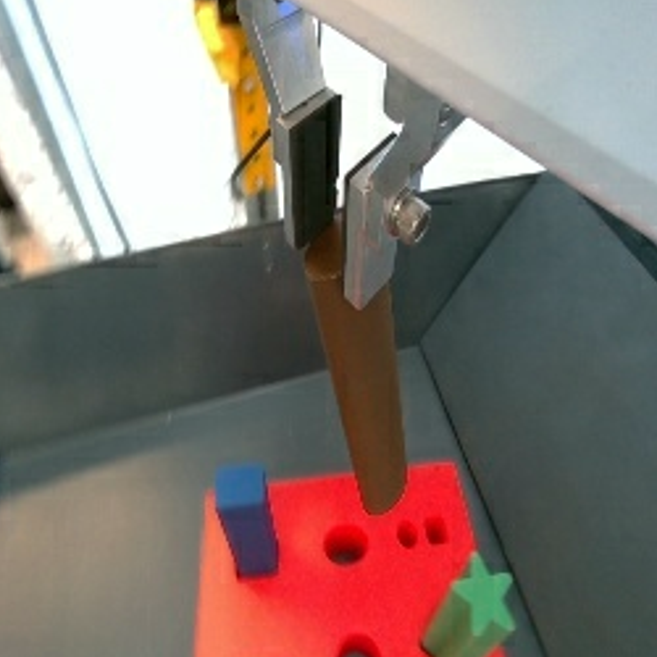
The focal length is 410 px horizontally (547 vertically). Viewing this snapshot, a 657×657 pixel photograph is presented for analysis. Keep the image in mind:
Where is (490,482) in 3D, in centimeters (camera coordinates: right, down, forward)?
(16.2, 11.6, 41.3)

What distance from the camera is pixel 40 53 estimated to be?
0.337 meters

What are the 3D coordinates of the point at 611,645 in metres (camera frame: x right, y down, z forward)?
(0.216, 0.182, 0.315)

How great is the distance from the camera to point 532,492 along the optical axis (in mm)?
381

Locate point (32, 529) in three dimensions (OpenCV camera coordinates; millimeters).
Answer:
(-295, 151, 397)

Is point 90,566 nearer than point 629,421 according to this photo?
No

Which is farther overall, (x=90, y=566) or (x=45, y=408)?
(x=45, y=408)

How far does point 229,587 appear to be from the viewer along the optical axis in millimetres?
327

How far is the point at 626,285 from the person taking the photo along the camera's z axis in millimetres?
362

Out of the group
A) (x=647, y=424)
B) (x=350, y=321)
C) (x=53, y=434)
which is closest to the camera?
(x=350, y=321)

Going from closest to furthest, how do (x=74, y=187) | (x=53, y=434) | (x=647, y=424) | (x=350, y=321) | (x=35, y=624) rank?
(x=350, y=321), (x=647, y=424), (x=35, y=624), (x=74, y=187), (x=53, y=434)

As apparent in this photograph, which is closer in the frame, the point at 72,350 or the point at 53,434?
the point at 72,350

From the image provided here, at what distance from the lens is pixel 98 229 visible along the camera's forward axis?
0.443 metres

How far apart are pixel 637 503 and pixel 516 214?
0.242 m

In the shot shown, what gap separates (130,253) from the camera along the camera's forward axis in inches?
15.26

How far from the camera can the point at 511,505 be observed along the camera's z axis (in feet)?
1.287

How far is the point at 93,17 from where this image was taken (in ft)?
1.111

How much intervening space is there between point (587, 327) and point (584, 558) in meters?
0.151

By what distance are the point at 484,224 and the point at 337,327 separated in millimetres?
363

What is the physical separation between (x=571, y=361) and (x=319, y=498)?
25.1 cm

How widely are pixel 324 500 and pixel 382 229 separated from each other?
0.281 metres

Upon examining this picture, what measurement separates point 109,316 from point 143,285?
0.044 m

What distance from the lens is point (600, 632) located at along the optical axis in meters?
0.322
